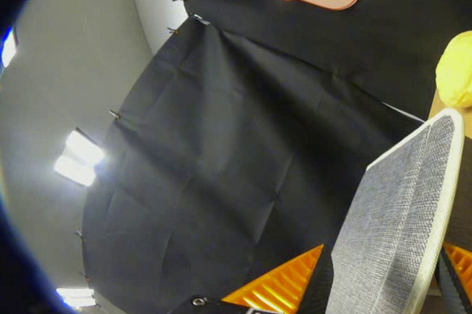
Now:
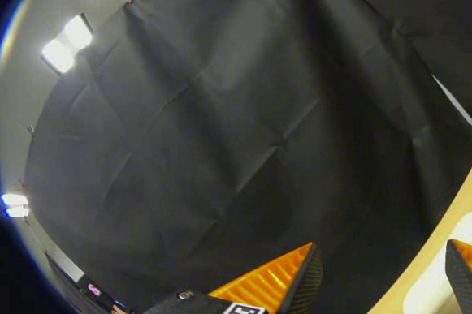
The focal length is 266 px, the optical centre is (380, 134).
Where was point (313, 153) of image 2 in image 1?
[304, 198]
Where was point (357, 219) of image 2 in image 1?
hidden
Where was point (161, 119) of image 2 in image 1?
[182, 202]
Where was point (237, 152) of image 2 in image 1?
[248, 213]
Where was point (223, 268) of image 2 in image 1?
hidden
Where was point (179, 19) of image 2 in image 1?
[164, 120]
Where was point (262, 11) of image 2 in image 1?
[225, 97]
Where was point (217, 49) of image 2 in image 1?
[203, 138]
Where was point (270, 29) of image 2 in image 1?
[236, 111]
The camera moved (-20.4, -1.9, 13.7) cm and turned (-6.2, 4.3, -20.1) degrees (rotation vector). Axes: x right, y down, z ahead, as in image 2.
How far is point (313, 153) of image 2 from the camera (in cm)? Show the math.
Match in image 1: (304, 198)
Lens distortion: too large to triangulate
Depth ~ 79.2 cm
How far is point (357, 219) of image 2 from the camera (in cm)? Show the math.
Match in image 1: hidden, so can't triangulate
Depth ~ 80.7 cm
